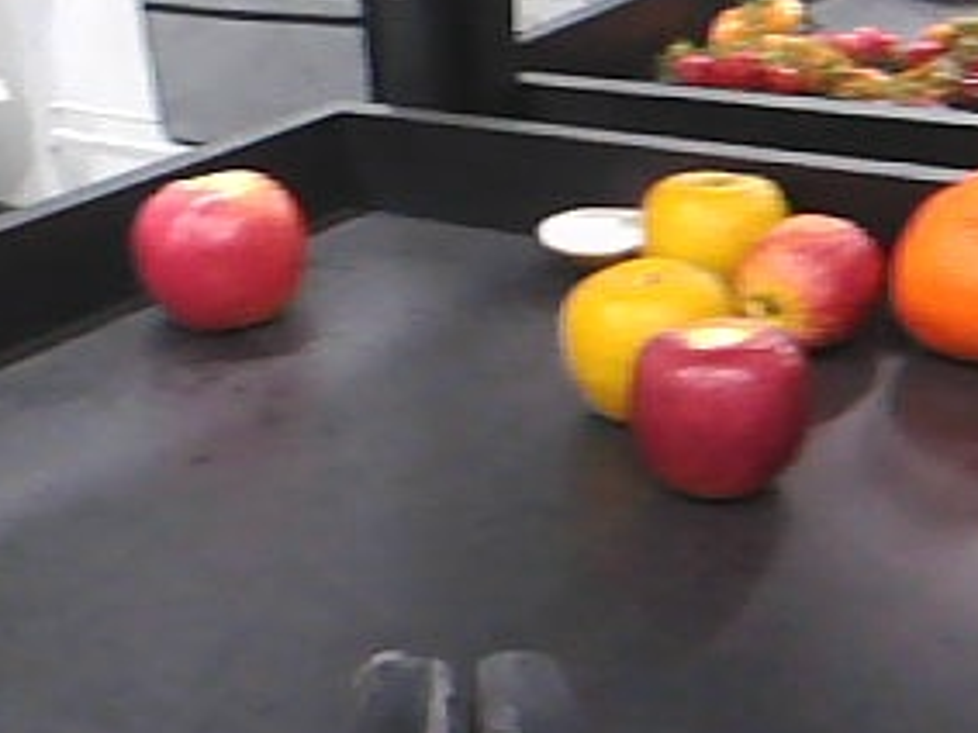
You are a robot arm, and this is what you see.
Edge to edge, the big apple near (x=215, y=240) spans 10 centimetres.
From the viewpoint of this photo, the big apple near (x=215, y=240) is 94 centimetres away.
